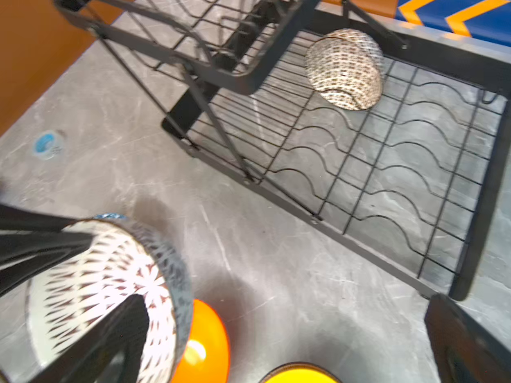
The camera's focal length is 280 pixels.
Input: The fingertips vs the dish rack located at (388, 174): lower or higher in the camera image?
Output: lower
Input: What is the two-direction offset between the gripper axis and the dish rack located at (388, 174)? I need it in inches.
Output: 5.1 in right and 4.1 in down
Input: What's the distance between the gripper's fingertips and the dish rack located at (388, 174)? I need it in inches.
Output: 12.1 in
